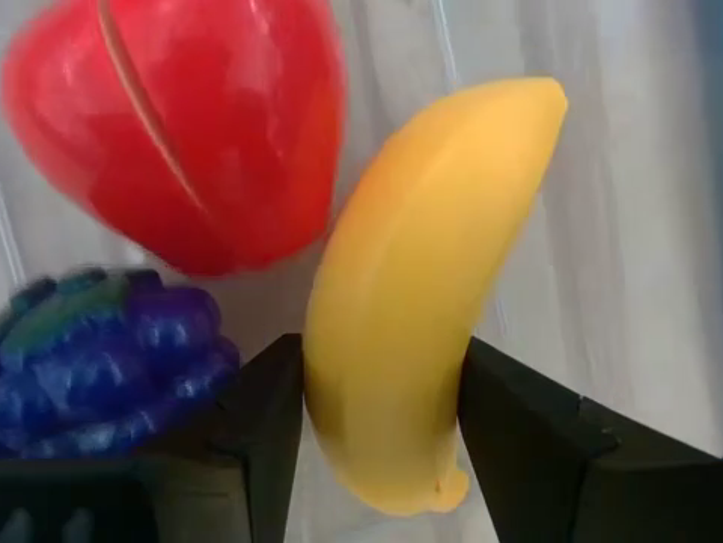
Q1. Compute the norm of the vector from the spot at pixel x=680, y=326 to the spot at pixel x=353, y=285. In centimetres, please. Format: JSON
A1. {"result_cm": 12.4}

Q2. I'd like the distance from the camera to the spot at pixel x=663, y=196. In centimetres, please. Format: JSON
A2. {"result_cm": 15.1}

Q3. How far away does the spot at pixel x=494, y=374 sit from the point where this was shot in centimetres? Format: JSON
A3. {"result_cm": 8.6}

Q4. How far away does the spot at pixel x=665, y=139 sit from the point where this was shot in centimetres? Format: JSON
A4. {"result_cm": 15.0}

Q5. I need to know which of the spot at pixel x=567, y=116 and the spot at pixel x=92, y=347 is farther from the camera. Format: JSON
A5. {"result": "spot at pixel x=567, y=116"}

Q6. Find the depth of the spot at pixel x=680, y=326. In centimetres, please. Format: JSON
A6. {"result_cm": 15.5}

